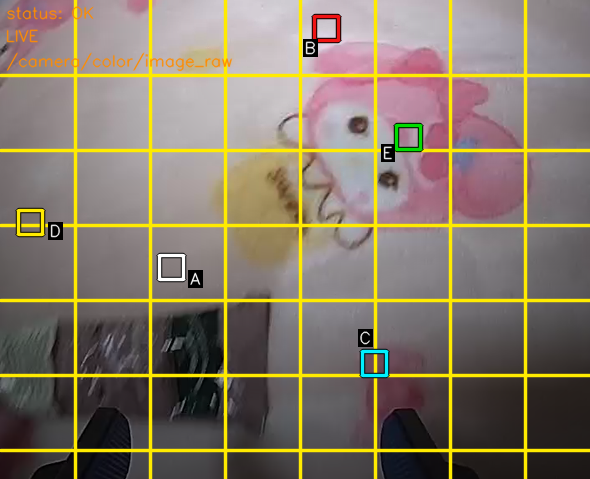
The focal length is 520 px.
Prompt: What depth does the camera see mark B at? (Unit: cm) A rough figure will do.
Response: 19 centimeters

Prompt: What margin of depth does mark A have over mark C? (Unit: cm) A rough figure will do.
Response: 3 centimeters

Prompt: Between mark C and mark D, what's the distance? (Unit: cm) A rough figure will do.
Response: 14 centimeters

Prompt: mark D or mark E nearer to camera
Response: mark E

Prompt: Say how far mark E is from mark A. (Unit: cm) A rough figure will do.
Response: 9 centimeters

